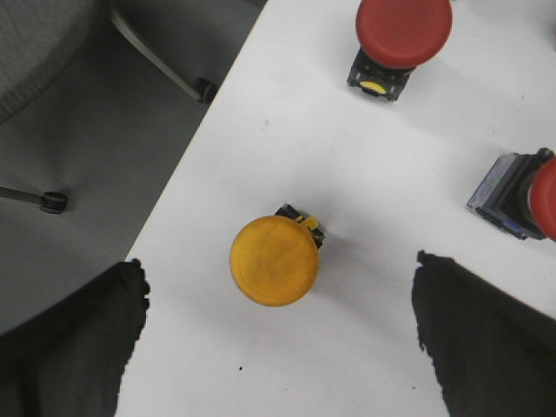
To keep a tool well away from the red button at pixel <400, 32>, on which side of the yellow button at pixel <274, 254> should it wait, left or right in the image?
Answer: left
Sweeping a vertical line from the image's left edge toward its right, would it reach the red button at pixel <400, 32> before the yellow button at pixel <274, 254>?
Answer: no
